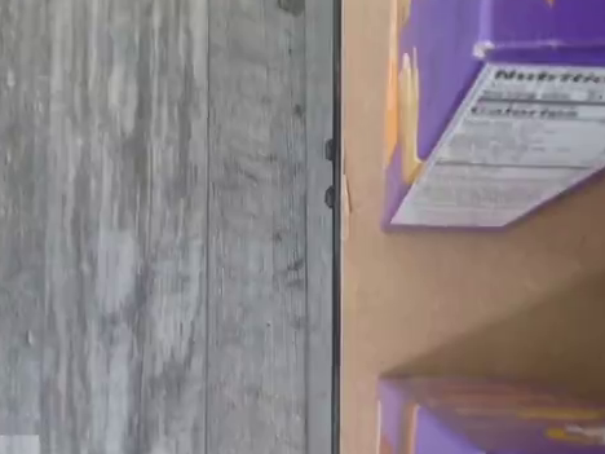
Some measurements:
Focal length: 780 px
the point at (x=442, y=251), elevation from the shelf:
0.0 centimeters
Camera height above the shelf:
30.6 centimeters
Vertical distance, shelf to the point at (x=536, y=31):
20.1 centimeters
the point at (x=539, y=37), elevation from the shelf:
20.1 centimeters
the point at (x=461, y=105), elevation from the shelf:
17.6 centimeters
